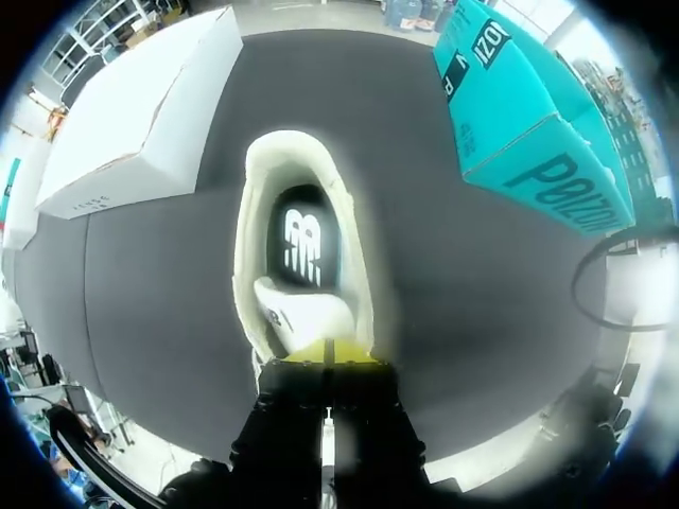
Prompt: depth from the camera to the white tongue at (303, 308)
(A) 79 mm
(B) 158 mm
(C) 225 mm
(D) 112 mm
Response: D

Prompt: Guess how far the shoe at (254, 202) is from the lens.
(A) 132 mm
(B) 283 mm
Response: A

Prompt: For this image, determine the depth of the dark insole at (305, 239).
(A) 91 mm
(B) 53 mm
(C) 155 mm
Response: C

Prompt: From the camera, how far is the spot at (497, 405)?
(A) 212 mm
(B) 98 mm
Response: A

